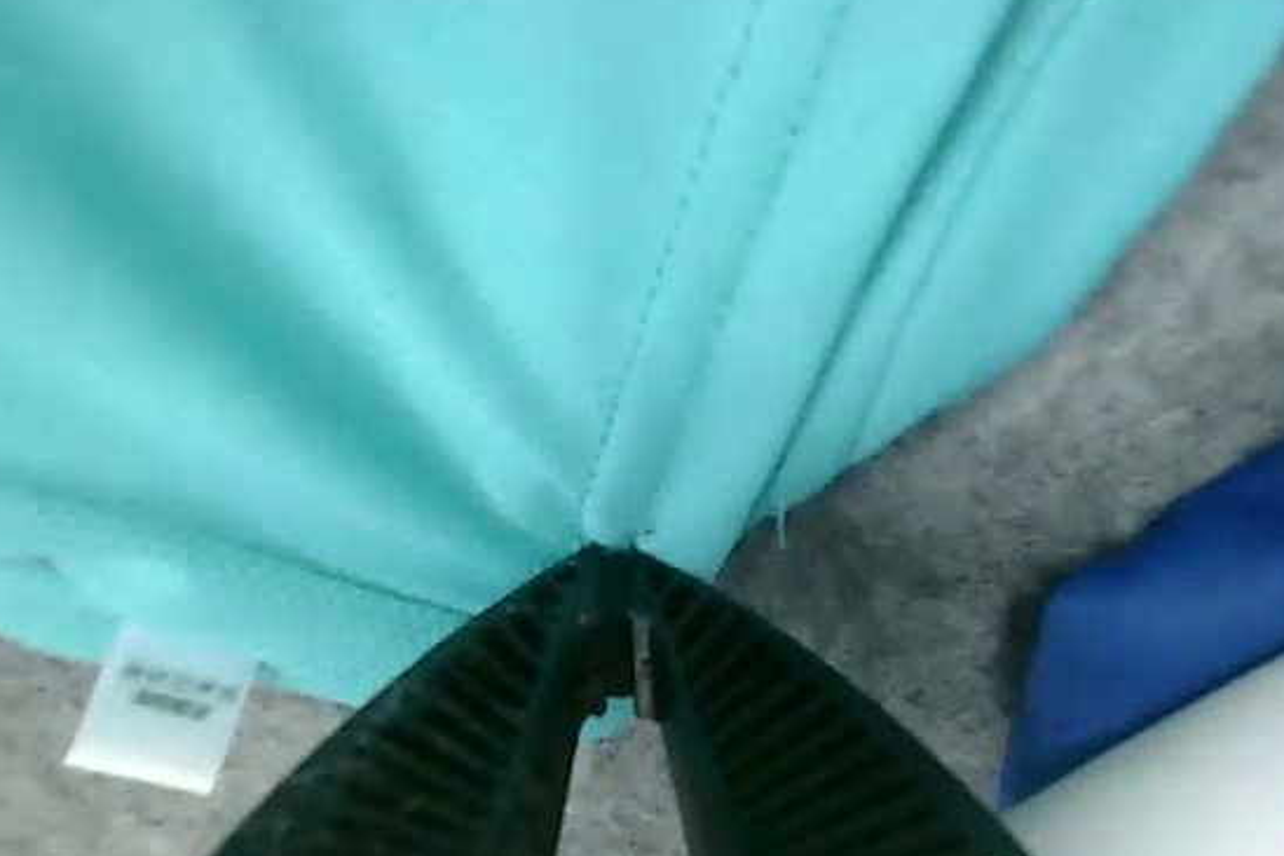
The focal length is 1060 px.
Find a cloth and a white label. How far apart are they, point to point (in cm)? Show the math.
Cloth: at (549, 198), depth ≈ 11.8 cm
White label: at (169, 707), depth ≈ 15.1 cm
Difference across the image ≈ 8.7 cm
Depth difference = 15.1 - 11.8 = 3.3 cm
Distance = sqrt(difference across the image^2 + depth difference^2) = sqrt(8.7^2 + 3.3^2) = 9.3 cm
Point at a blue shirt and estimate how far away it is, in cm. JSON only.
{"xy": [1273, 573], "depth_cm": 11.3}
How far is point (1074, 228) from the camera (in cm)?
11.2
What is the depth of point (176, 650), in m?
0.140
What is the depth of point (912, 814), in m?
0.088
